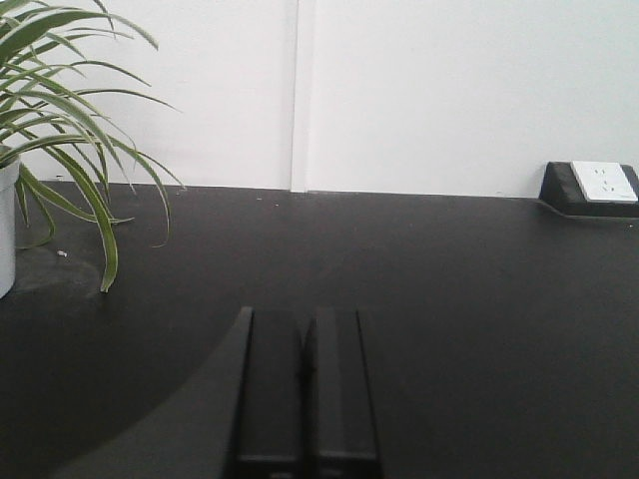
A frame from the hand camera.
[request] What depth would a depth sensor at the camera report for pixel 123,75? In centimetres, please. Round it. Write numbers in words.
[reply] Seventy-eight centimetres.
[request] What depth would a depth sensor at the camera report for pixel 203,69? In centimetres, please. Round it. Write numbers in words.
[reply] Seventy-eight centimetres.
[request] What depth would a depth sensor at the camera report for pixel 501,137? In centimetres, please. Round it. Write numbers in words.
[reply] Eighty-six centimetres.
